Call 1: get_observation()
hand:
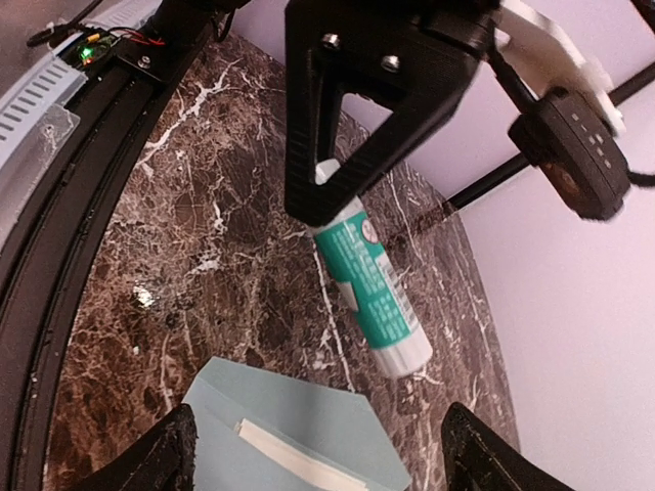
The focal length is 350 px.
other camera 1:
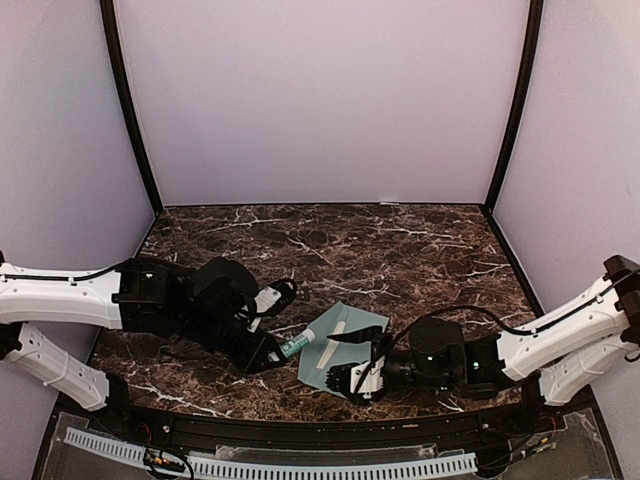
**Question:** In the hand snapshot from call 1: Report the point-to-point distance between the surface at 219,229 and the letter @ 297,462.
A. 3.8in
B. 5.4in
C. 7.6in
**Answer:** C

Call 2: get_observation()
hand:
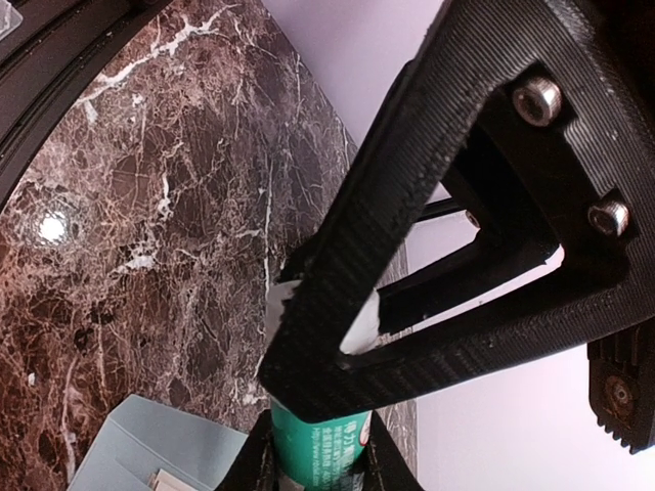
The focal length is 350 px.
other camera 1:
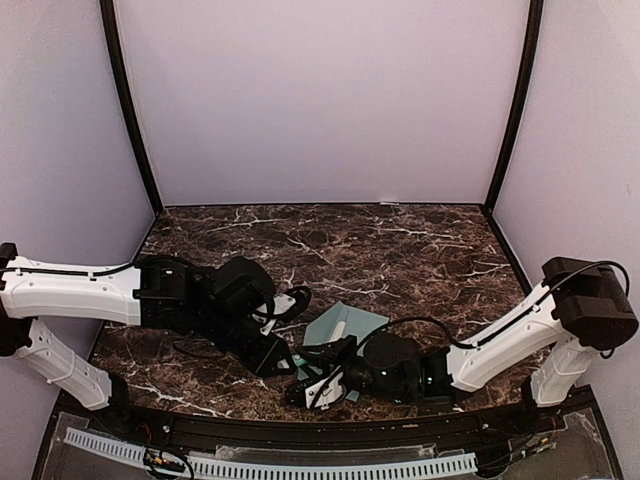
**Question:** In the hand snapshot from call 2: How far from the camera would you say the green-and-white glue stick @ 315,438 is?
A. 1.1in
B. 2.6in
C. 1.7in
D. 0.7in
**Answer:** B

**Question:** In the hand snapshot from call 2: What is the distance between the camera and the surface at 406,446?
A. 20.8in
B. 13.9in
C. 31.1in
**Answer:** A

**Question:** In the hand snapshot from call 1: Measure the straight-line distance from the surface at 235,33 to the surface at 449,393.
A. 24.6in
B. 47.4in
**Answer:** A

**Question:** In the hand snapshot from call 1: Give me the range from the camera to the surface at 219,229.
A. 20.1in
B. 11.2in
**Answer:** B

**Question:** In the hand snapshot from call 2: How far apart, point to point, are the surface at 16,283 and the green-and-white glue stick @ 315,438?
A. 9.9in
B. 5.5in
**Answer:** B

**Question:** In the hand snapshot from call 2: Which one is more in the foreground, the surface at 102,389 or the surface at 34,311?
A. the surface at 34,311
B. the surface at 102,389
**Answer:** A

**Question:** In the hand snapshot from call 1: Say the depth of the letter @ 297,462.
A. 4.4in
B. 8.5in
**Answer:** B

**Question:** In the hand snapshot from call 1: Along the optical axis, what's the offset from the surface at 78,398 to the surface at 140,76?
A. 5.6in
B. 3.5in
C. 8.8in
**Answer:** A

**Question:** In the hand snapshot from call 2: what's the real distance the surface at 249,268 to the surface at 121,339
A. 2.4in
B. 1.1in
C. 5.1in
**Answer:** C

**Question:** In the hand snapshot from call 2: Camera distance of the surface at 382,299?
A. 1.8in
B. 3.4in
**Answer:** B

